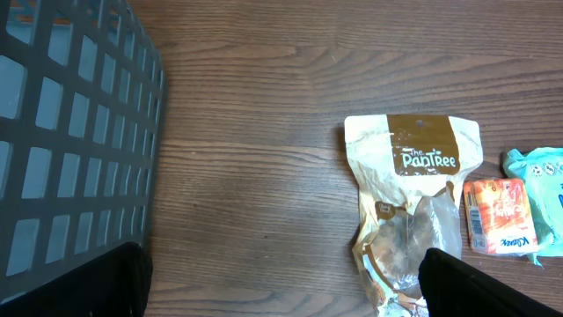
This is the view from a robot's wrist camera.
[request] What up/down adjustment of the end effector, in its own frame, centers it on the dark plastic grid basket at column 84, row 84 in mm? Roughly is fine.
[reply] Around 36 millimetres up, I think.
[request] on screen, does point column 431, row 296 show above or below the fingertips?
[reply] In the image, point column 431, row 296 is below the fingertips.
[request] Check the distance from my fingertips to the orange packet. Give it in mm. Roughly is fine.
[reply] It measures 296 millimetres.
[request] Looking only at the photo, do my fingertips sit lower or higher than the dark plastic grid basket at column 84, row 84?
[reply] In the photo, the fingertips appear lower than the dark plastic grid basket at column 84, row 84.
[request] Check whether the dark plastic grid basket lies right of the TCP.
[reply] no
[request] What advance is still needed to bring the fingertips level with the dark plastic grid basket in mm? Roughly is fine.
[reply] Roughly 107 millimetres ahead of the tips.
